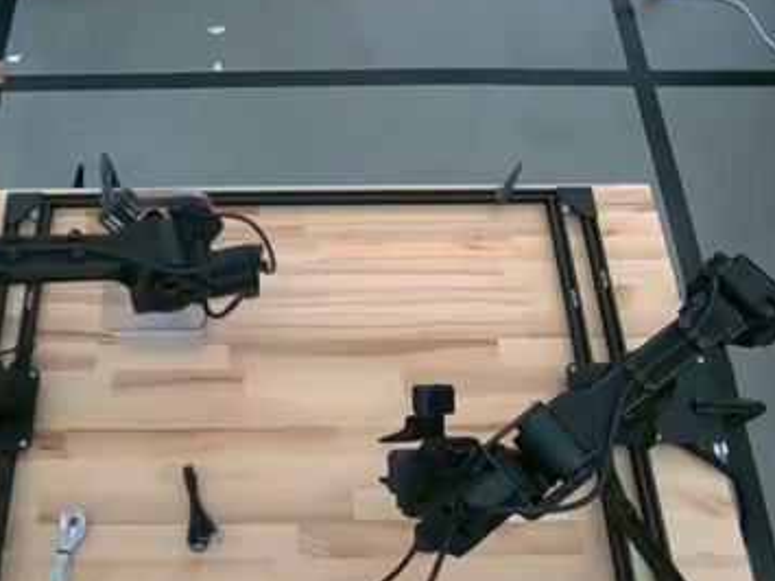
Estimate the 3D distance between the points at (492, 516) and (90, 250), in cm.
46.8
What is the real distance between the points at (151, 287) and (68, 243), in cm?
9.7
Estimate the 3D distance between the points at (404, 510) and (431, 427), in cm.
10.9
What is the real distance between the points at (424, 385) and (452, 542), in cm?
17.9
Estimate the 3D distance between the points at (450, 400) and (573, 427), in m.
0.168
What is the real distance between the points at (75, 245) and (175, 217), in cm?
16.9
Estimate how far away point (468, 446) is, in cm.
73.4
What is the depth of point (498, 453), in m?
0.652
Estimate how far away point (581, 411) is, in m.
0.633
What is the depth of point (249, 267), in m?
0.808
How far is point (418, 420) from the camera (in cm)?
77.5
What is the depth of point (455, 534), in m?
0.638
